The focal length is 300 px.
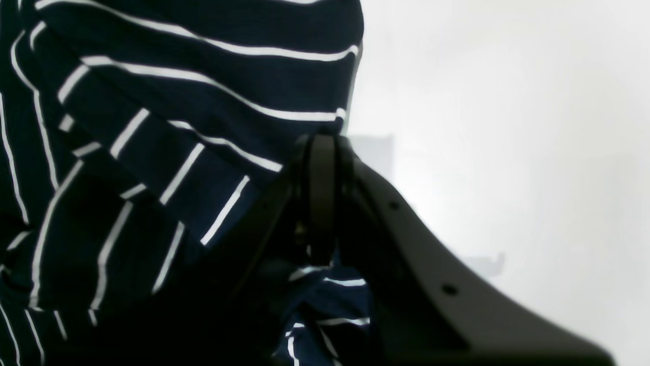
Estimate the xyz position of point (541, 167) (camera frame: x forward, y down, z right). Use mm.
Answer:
(159, -8, 118)

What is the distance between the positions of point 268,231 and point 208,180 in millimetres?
79

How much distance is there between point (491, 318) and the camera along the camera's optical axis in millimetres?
51

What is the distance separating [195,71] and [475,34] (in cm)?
13.4

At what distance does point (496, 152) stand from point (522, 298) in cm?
9.8

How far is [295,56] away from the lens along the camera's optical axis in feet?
0.434

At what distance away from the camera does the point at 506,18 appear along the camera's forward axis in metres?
0.139

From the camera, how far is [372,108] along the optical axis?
0.507 feet

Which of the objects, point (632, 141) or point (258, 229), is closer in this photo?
point (258, 229)

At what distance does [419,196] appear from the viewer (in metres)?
0.167

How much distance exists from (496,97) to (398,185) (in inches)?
2.63

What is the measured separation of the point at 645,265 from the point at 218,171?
251 mm

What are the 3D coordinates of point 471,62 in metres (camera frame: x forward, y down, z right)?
(0.146, -0.060, 0.073)

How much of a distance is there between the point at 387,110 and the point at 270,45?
0.214ft

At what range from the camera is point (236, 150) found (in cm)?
14.1

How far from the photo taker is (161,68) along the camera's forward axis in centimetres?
13.8

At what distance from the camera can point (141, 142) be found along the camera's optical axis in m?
0.137

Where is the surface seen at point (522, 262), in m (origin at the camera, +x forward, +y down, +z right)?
(0.176, 0.048, 0.119)

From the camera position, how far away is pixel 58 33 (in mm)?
135

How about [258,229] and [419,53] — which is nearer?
[258,229]

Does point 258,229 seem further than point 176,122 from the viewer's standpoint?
No
